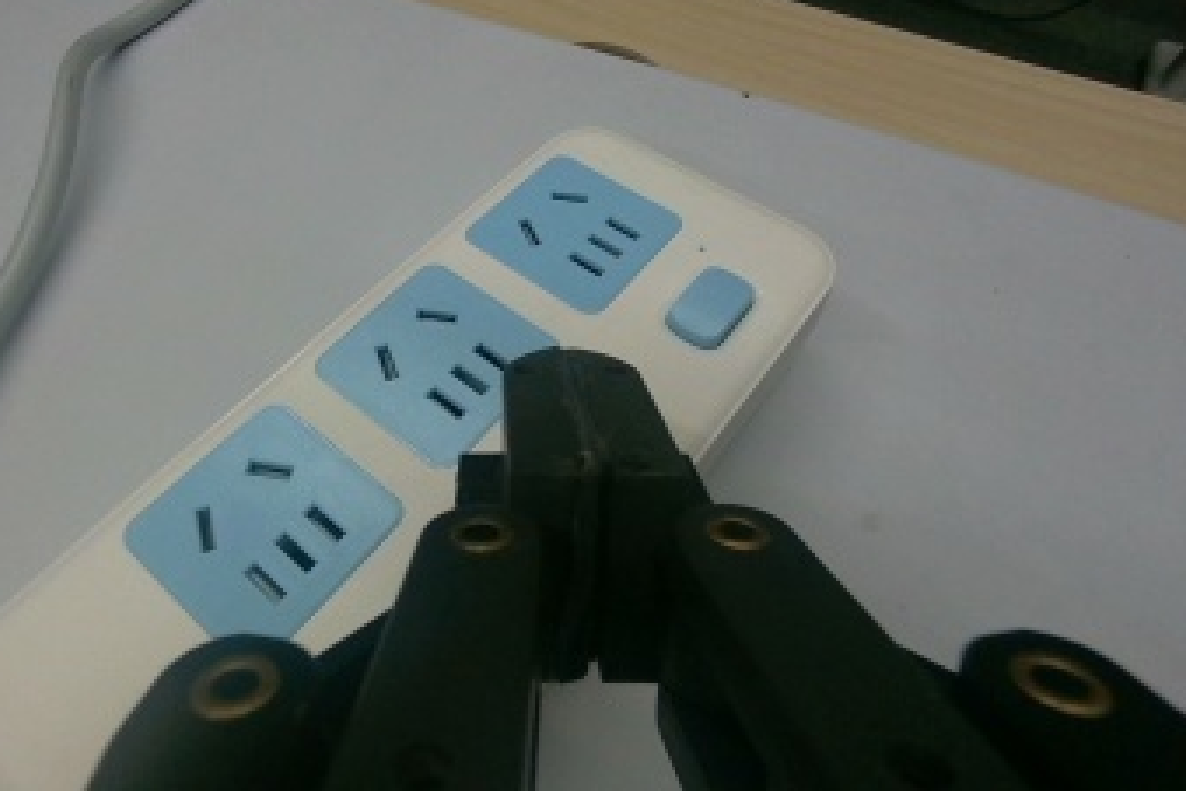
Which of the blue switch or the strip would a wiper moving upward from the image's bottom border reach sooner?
The strip.
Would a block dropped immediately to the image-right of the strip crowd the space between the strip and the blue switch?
Yes.
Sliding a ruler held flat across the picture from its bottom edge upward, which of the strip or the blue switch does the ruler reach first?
The strip.
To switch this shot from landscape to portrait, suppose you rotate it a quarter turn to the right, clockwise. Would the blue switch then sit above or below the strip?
Below.
